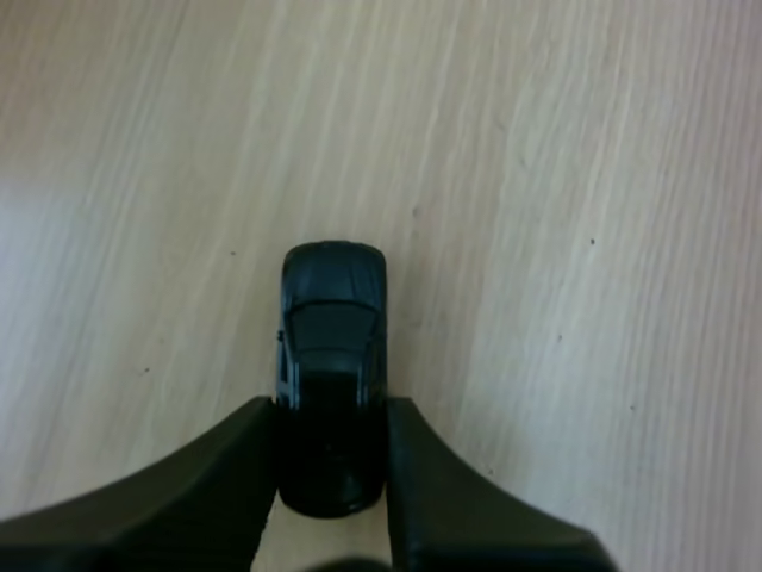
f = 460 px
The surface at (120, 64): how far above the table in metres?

0.000

